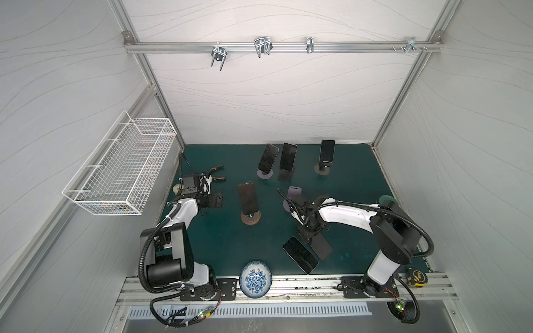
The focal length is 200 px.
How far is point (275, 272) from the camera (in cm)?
79.7
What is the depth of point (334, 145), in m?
1.035
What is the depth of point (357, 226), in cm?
56.1
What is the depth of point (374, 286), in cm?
65.1
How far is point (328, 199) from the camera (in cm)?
65.5
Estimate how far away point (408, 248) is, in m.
0.463
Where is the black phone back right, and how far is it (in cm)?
(327, 149), 105.3 cm
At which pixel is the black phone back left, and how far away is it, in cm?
(267, 161), 129.7 cm
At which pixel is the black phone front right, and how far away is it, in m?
(306, 261), 1.049 m
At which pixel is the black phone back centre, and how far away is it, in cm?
(288, 158), 104.0 cm
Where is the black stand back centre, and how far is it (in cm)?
(285, 175), 111.1 cm
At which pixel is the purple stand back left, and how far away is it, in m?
(262, 175), 1.106 m
